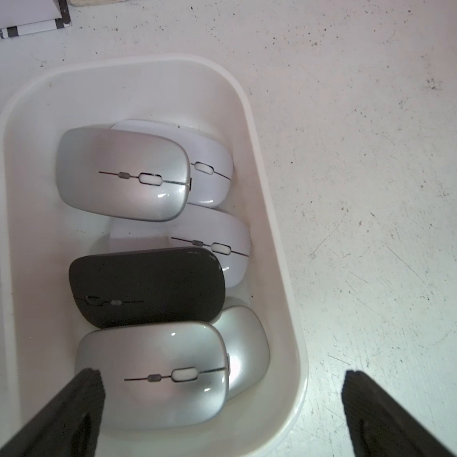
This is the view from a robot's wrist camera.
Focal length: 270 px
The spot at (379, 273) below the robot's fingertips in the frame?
No
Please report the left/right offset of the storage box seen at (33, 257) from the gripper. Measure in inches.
Left 5.0in
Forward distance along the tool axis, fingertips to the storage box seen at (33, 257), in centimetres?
8.6cm
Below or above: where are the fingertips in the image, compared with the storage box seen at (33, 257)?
Below
